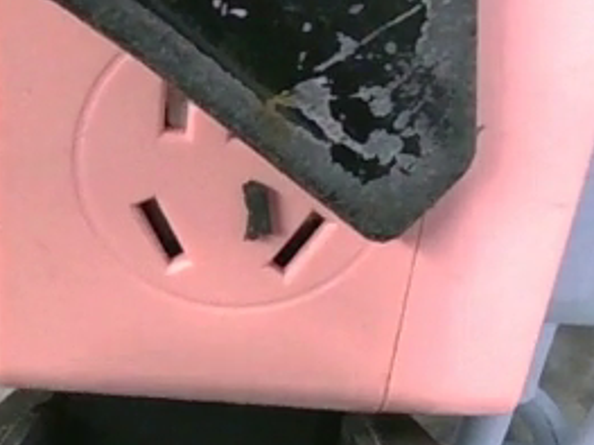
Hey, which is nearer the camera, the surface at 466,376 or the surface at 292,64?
The surface at 292,64, by the look of it.
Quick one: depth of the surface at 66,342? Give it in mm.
109 mm from the camera.
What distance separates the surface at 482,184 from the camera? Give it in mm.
The depth is 101 mm.
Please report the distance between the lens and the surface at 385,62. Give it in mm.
It's about 83 mm away.
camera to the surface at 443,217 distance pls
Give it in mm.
It's roughly 103 mm from the lens.
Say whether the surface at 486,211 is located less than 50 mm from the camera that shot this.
no
